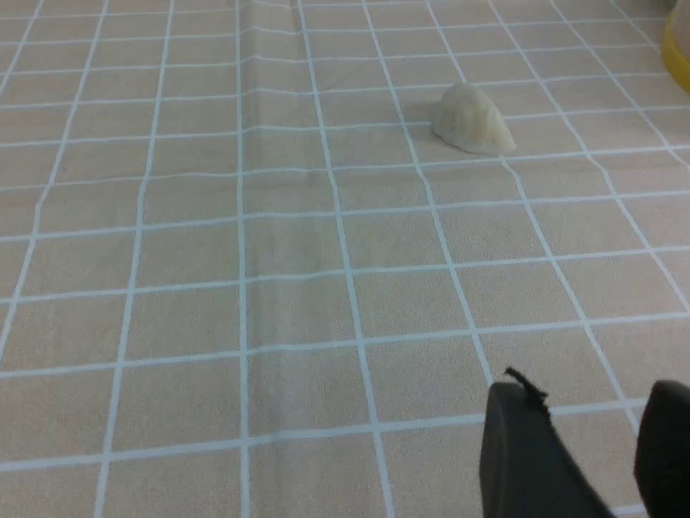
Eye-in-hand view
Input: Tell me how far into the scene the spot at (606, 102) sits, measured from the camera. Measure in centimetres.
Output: Its depth is about 40.9 centimetres.
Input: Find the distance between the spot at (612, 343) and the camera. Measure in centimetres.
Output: 27.0 centimetres or so.
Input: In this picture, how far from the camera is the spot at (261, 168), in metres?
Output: The depth is 0.347 metres.
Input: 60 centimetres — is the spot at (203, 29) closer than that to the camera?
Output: yes
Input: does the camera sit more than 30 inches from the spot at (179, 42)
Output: no
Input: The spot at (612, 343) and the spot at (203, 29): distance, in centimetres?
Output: Around 34.7 centimetres.
